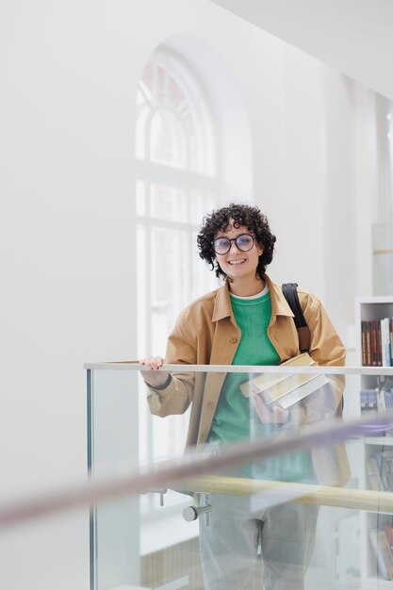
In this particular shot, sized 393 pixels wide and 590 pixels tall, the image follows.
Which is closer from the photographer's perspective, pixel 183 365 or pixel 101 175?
pixel 183 365

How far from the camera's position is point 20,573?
4.02 meters

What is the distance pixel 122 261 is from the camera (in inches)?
189

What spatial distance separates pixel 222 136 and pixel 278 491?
4346 millimetres

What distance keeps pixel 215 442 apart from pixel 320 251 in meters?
3.98

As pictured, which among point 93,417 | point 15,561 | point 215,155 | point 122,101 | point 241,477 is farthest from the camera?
point 215,155

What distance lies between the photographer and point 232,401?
241cm

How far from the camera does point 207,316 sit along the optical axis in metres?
2.54

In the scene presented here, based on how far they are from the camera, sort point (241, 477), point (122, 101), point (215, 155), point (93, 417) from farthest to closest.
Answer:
point (215, 155) → point (122, 101) → point (93, 417) → point (241, 477)

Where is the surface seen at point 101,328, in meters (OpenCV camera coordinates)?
(-0.54, 0.19, 4.61)

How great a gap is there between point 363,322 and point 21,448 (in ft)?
6.76

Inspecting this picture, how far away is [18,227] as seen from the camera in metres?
4.13

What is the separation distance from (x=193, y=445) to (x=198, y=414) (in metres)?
0.10

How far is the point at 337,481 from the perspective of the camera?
2244mm

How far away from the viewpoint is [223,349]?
2518 millimetres

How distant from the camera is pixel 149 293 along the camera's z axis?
18.3ft

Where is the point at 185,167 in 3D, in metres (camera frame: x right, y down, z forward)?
(-0.08, -0.94, 5.97)

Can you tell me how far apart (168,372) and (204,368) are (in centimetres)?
15

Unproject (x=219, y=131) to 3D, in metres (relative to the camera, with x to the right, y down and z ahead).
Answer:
(0.17, -1.26, 6.22)

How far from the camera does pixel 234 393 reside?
7.93 feet

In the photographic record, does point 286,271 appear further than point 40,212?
Yes

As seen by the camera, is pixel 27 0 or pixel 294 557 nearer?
pixel 294 557

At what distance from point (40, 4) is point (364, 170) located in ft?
10.4
